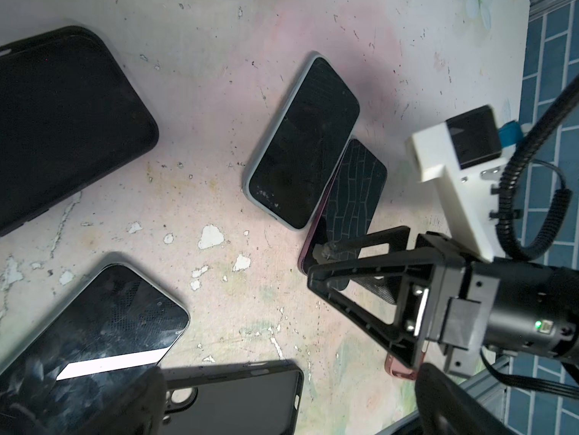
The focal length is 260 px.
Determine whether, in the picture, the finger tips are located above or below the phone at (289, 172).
Below
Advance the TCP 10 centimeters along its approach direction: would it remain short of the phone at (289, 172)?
Yes
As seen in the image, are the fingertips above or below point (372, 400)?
Above
